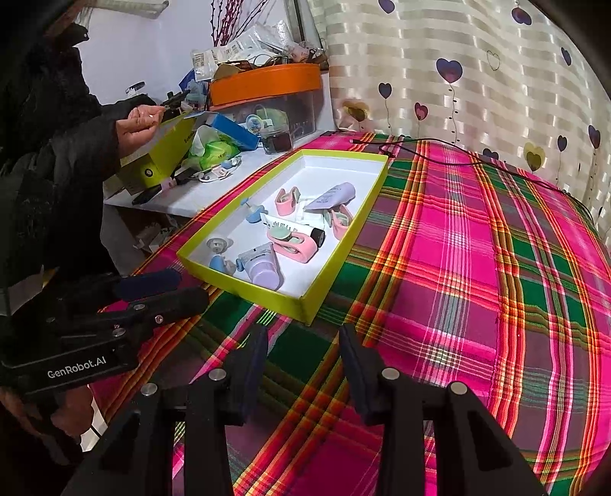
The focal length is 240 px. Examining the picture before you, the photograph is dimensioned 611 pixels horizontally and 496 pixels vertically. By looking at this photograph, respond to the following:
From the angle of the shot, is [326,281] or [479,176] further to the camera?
[479,176]

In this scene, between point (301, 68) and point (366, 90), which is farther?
point (366, 90)

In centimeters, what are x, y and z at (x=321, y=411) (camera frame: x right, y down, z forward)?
(1.2, 9.1, 12.9)

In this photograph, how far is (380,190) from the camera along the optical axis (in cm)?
30.0

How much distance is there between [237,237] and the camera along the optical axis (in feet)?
0.880

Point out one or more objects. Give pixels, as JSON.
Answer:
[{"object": "black wire", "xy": [458, 157]}]

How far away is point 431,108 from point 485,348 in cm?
57.7

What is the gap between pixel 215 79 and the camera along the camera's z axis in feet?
1.461

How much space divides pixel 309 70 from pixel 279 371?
62.6 centimetres

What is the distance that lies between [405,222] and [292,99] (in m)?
0.462

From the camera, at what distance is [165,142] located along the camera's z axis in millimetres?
467

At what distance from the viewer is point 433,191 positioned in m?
0.287

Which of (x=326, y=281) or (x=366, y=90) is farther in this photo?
(x=366, y=90)

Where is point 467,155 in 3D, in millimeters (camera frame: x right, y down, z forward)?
(384, -262, 398)

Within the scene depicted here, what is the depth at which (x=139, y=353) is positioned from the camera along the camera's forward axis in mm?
174

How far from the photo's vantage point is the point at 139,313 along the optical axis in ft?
0.325

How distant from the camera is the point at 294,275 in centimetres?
21.2

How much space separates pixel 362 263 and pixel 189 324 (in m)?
0.171
